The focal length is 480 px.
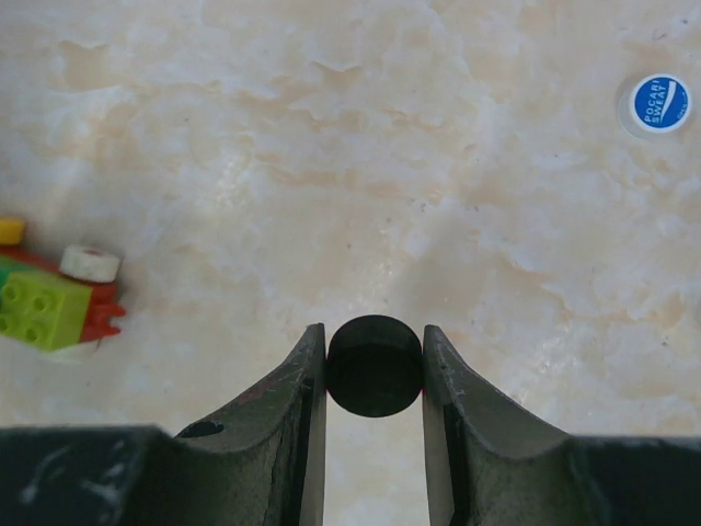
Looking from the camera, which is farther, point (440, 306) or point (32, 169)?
point (32, 169)

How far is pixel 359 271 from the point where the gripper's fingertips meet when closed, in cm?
11.3

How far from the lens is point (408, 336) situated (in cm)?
13.6

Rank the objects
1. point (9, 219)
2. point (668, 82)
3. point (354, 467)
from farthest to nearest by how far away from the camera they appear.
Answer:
point (9, 219), point (354, 467), point (668, 82)

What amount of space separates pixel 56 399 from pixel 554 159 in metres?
0.32

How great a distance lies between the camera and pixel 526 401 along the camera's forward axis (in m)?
0.25

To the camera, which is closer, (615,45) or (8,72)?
(615,45)

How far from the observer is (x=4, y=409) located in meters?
0.31

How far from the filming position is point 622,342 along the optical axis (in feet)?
0.77

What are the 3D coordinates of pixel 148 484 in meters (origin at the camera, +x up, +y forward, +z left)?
(-0.016, 0.035, 0.014)

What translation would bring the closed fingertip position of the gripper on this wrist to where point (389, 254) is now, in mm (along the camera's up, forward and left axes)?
(26, 108, -12)

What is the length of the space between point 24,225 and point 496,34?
0.29 m

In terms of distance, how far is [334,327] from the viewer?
10.41 inches

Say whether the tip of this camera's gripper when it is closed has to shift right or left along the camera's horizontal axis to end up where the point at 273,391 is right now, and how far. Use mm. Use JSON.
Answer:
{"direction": "left", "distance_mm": 24}

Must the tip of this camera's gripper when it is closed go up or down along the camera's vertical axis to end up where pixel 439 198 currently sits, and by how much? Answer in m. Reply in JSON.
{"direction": "up", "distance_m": 0.056}

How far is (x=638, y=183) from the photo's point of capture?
0.23 meters

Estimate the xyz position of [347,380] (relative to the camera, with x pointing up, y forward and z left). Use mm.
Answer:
(-34, 136, 0)

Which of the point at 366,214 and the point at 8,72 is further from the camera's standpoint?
the point at 8,72

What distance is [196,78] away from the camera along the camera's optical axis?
27.4 cm

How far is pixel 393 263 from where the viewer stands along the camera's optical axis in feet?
0.84

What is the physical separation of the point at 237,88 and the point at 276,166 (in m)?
0.05

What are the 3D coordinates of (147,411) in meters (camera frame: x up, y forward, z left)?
(-0.088, 0.289, 0.119)

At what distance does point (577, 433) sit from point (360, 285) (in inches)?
5.54

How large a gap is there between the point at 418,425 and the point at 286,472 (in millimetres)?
210

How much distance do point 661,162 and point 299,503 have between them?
0.801ft

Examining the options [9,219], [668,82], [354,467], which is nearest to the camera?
[668,82]

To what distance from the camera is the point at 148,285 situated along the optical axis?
11.22 inches
